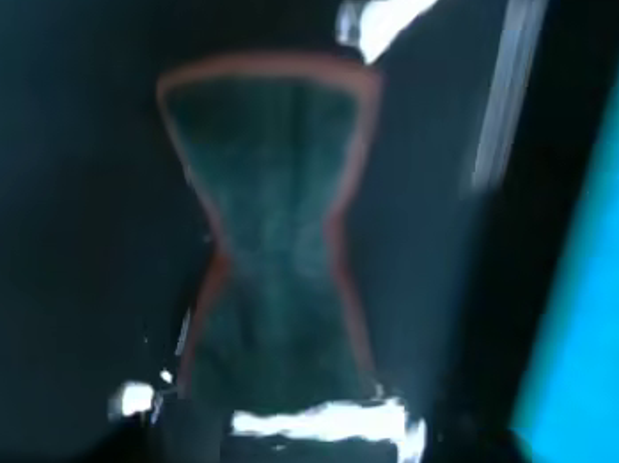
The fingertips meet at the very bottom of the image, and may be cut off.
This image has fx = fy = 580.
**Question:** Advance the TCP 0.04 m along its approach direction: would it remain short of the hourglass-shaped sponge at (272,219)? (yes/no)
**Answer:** Yes.

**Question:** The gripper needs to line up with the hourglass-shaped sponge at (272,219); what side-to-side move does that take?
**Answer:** 0.009 m left.

